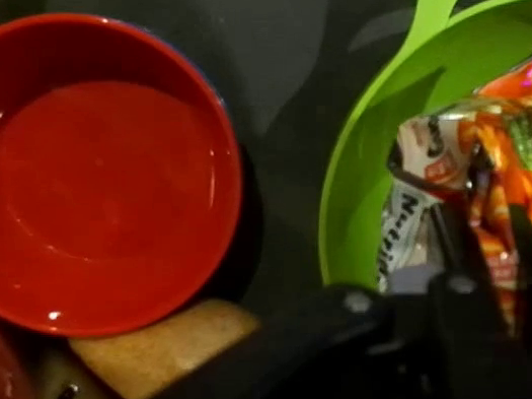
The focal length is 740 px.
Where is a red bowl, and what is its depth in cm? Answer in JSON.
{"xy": [71, 170], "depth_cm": 36.1}
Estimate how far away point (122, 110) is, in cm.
35.7
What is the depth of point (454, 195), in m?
0.170
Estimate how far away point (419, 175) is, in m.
0.177
